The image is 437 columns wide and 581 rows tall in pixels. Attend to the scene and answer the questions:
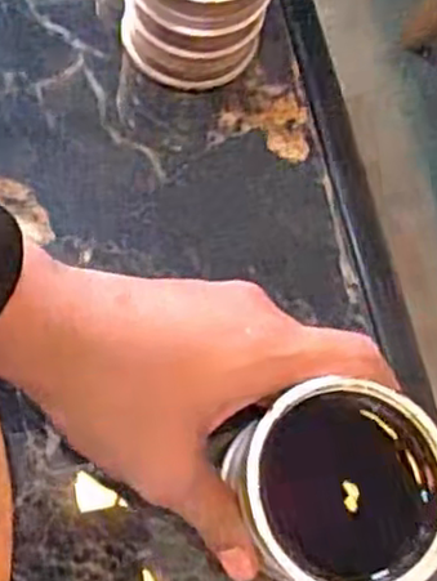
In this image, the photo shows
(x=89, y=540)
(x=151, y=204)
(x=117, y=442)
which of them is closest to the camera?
(x=117, y=442)

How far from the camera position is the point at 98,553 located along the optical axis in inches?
14.91

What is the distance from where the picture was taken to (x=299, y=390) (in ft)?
1.06

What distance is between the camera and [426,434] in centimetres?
32.4

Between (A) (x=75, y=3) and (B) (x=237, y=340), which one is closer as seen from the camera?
(B) (x=237, y=340)

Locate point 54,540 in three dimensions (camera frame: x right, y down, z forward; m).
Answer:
(-0.071, 0.107, 0.378)

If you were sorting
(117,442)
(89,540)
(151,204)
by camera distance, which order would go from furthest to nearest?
(151,204) → (89,540) → (117,442)

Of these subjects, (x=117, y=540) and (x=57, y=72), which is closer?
(x=117, y=540)

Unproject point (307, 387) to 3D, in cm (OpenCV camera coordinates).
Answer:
(3.2, 3.5, 32.4)

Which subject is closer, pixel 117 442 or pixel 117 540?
pixel 117 442

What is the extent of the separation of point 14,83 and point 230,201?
13.1 centimetres

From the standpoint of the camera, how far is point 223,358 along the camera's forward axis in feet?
1.04

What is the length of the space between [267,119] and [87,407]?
0.20 metres

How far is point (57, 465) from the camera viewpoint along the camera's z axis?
0.38 meters

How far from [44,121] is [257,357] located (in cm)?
18.8

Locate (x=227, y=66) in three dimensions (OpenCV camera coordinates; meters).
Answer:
(0.005, -0.117, 0.433)

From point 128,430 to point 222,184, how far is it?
0.539 ft

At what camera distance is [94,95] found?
17.09 inches

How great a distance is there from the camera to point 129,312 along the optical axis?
0.31 metres

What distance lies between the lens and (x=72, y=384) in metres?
0.30

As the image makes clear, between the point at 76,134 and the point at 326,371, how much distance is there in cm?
18.6

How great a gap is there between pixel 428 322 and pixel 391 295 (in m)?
0.15

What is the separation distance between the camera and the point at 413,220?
1.00 m
